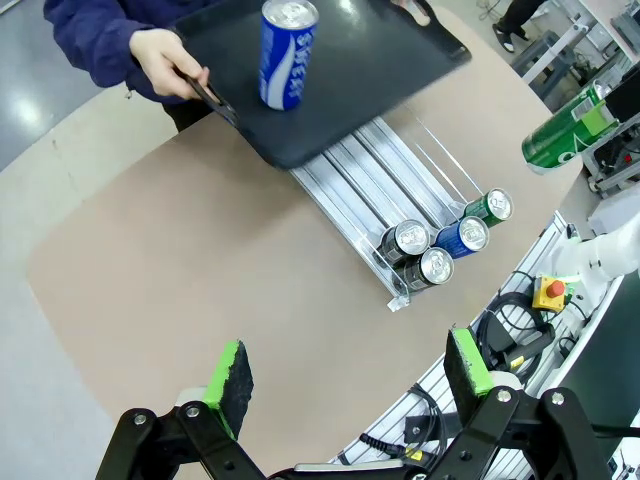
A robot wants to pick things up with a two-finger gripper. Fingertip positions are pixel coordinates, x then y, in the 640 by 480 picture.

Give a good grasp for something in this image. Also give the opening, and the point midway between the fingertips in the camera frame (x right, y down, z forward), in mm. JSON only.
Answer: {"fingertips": [[429, 300], [435, 243]], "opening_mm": 87, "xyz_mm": [166, 40, 513]}

